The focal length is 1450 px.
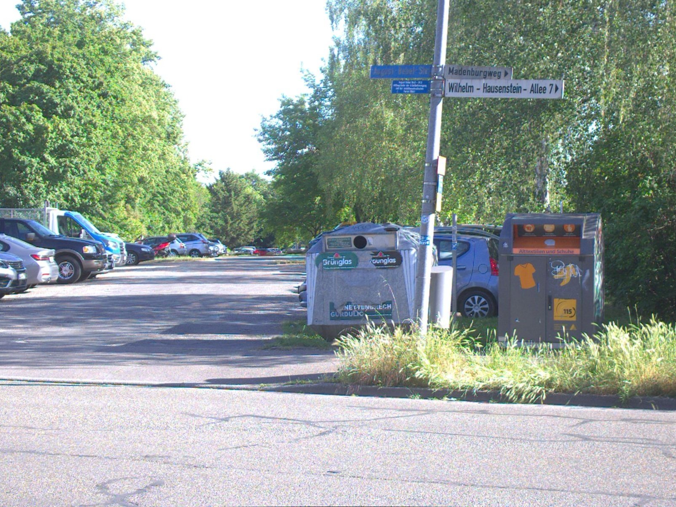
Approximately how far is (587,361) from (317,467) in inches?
335

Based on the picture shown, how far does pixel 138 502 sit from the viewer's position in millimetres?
8415

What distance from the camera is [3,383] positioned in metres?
16.6

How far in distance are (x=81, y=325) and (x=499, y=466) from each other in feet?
45.7

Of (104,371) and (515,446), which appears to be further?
(104,371)

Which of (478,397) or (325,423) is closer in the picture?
(325,423)

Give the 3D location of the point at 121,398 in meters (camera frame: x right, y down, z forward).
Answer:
(-2.22, 1.47, 14.78)

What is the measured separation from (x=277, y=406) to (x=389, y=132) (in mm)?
46877

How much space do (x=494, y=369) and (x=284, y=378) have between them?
2457 mm

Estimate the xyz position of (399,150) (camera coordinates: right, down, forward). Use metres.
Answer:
(2.50, -4.15, 58.77)

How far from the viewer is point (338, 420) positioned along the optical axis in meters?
12.9

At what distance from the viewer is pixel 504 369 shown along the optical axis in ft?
52.2

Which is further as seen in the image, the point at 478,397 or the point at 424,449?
the point at 478,397

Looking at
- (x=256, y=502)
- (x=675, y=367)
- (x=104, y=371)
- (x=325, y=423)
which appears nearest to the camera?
(x=256, y=502)

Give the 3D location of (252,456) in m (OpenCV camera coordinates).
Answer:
(-0.62, 1.46, 10.44)

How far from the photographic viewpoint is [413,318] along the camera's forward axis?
62.4 feet

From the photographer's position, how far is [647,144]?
23.0m

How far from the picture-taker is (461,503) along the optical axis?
335 inches

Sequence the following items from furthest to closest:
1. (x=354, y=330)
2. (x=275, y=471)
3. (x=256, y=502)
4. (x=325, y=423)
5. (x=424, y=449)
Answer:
(x=354, y=330) > (x=325, y=423) > (x=424, y=449) > (x=275, y=471) > (x=256, y=502)

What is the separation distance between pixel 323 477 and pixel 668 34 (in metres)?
14.9

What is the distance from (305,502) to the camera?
27.8 ft

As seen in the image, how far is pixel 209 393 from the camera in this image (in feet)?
50.9

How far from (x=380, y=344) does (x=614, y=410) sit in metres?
2.82
